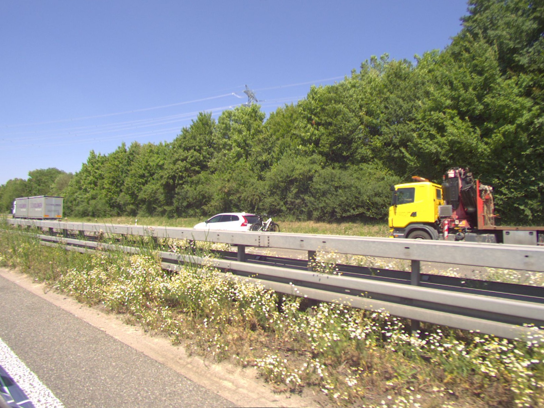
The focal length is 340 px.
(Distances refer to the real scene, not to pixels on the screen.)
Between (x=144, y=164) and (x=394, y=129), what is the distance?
129ft

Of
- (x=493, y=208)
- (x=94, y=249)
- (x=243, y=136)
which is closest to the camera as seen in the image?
(x=94, y=249)

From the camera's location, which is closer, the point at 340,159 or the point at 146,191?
the point at 340,159

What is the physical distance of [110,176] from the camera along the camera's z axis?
58.6m

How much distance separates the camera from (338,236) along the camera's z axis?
418 centimetres

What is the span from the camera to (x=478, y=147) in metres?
21.0

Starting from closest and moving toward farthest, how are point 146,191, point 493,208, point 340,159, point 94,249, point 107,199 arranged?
point 94,249
point 493,208
point 340,159
point 146,191
point 107,199

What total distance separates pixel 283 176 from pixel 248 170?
824cm

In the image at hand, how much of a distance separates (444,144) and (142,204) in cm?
4309

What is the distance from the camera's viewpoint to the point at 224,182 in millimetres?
37222

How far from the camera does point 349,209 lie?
28.6 m

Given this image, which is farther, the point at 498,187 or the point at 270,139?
the point at 270,139

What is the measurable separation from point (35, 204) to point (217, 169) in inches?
1107

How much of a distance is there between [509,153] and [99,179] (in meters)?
65.3

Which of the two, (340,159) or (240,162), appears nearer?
(340,159)

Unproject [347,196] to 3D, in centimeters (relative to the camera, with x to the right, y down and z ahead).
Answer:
(629, -65, 2839)

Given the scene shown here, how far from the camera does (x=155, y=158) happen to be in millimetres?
50049

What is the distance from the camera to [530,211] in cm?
1299

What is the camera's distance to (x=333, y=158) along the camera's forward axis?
32.1 m

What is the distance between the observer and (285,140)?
126 feet

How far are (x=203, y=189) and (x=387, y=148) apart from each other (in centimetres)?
2158

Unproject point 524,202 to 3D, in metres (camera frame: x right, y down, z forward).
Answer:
(9.28, -0.04, 12.68)

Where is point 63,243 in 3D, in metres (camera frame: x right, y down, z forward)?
(-5.90, 1.08, 9.49)
